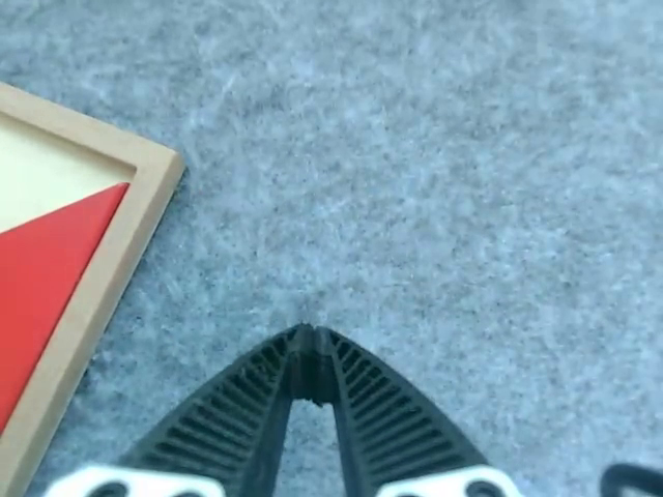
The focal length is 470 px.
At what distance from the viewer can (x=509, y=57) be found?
14.9 centimetres

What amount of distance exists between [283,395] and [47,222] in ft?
0.322

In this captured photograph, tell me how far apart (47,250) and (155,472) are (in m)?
0.096

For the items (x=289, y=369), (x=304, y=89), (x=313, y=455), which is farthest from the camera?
(x=304, y=89)

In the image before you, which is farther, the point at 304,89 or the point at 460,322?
the point at 304,89

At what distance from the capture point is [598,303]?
13.2 cm

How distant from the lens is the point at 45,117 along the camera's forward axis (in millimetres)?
156

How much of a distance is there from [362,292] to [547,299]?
5.3cm

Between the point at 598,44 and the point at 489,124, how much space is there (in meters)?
0.043

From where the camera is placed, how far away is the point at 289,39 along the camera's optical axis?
0.160 m

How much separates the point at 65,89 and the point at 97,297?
0.260ft

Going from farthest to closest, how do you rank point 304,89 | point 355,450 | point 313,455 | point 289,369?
point 304,89
point 313,455
point 289,369
point 355,450

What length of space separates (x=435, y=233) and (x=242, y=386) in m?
0.072

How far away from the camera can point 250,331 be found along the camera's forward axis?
5.55 inches

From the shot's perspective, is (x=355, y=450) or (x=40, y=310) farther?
(x=40, y=310)

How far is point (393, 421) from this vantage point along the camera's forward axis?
91 millimetres

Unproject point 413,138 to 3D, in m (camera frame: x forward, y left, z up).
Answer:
(0.147, -0.022, 0.035)

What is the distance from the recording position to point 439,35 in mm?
153

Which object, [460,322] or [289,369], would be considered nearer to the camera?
[289,369]

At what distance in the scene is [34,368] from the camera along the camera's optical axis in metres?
0.137

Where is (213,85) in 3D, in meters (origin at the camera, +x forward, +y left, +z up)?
(0.160, 0.044, 0.056)

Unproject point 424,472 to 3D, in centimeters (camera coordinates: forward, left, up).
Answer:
(8.0, -1.4, -3.8)

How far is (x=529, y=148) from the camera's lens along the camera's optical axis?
0.468ft
